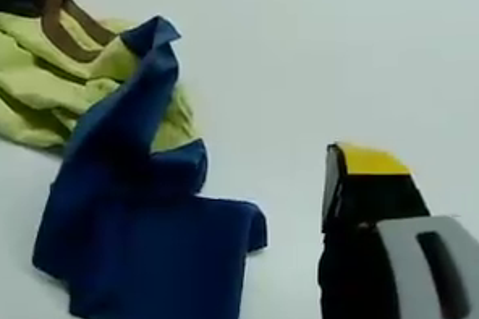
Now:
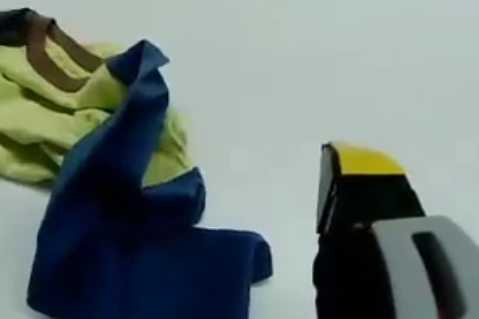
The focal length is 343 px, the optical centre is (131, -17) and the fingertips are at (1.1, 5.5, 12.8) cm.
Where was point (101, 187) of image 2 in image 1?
[110, 151]
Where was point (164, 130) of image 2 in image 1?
[172, 102]
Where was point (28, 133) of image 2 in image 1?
[41, 98]
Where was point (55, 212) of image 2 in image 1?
[65, 176]
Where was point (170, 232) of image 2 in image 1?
[173, 199]
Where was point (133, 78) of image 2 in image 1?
[147, 50]
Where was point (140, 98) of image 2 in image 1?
[152, 70]
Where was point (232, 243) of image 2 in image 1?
[230, 213]
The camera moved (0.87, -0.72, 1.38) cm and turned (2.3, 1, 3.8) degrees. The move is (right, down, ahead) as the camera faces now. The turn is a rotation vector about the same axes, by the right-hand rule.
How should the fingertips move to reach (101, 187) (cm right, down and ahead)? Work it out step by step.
Same point in image 1: (110, 151)
Lens distortion: too large to triangulate
Depth ≈ 15.6 cm
Right of the camera ≈ -1.6 cm
Down from the camera ≈ 10.6 cm
Offset = (right, down, depth) − fingertips = (-1.6, 10.6, 15.6) − (1.1, 5.5, 12.8) = (-2.7, 5.1, 2.8) cm
Would the fingertips close on that exact spot? no
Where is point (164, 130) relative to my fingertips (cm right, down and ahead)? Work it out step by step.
Same point in image 1: (172, 102)
Lens distortion: too large to triangulate
Depth ≈ 21.1 cm
Right of the camera ≈ 2.2 cm
Down from the camera ≈ 9.7 cm
Offset = (right, down, depth) − fingertips = (2.2, 9.7, 21.1) − (1.1, 5.5, 12.8) = (1.1, 4.2, 8.3) cm
Would the fingertips close on that exact spot? no
